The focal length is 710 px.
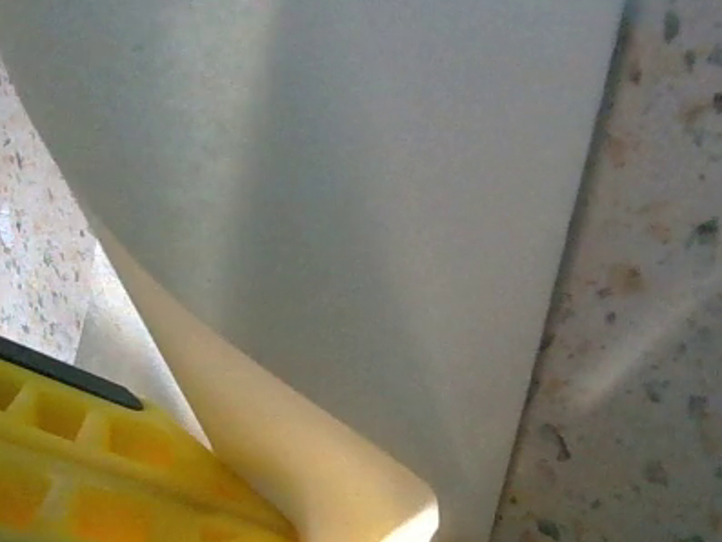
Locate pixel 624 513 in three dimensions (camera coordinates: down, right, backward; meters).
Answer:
(0.025, 0.027, -0.070)

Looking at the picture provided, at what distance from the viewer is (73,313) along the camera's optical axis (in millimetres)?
153

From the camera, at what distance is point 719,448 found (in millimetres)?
62

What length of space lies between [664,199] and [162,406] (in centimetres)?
9.9

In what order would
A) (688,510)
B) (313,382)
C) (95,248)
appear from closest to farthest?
(688,510), (313,382), (95,248)

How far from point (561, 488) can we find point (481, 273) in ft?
0.08

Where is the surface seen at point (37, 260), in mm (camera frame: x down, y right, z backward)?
(-2, -70, -162)

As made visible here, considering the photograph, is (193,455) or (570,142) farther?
(193,455)

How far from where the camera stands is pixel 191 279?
10.7 centimetres

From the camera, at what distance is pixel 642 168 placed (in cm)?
6.5

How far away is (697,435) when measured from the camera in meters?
0.06

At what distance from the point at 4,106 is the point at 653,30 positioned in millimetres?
143

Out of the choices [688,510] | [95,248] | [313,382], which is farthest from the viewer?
[95,248]

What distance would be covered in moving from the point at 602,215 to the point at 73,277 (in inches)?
4.59

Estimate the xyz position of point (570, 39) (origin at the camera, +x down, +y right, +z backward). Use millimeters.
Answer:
(-22, 20, -69)

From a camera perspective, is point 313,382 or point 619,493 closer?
point 619,493

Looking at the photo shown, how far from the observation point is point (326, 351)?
0.310 ft

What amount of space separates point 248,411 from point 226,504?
14 millimetres

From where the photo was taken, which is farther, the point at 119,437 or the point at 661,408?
the point at 119,437

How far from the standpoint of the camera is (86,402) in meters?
0.11

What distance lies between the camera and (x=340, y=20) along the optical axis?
0.09 metres

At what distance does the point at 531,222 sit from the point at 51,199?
0.11m

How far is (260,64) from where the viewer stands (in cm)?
9.7
